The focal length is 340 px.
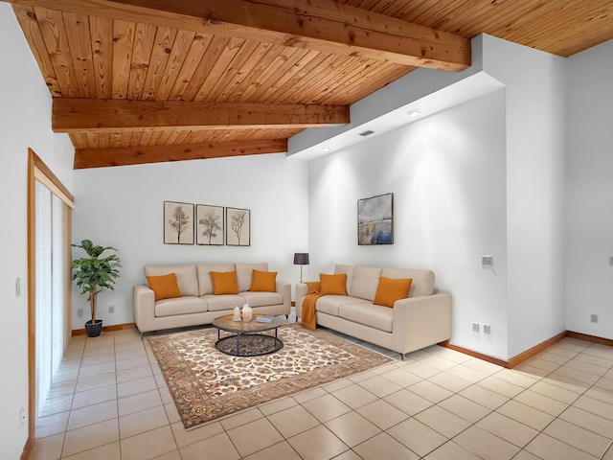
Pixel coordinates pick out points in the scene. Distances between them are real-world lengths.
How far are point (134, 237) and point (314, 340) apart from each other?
325cm

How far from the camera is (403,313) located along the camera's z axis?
3.73 meters

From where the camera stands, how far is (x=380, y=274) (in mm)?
4930

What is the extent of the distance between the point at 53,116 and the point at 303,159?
440cm

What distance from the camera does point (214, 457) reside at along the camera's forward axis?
84.2 inches

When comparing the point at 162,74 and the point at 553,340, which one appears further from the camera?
the point at 553,340

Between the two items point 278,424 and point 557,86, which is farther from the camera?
point 557,86

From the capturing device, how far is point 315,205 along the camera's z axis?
6852 millimetres

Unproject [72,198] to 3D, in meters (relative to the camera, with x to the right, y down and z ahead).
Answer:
(-3.21, -0.43, 4.66)

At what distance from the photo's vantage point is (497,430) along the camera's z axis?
243 centimetres

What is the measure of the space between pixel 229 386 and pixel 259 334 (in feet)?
5.15

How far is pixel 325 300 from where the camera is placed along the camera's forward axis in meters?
4.96

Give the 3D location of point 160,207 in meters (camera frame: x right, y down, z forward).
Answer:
(-2.40, -0.37, 5.59)

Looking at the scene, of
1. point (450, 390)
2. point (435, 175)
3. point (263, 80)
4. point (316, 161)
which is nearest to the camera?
point (450, 390)

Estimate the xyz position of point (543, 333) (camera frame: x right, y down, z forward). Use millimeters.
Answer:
(2861, 1254, 4105)

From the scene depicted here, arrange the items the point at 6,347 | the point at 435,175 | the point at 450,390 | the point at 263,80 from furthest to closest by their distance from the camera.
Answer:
the point at 435,175 → the point at 263,80 → the point at 450,390 → the point at 6,347

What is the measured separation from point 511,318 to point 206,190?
4908mm

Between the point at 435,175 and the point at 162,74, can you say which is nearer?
the point at 162,74

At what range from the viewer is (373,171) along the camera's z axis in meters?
5.45

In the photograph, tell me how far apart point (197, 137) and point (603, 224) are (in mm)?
5697

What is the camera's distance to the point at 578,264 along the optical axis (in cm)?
438

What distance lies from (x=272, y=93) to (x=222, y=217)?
2671 mm

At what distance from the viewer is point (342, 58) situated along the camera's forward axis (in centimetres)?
347
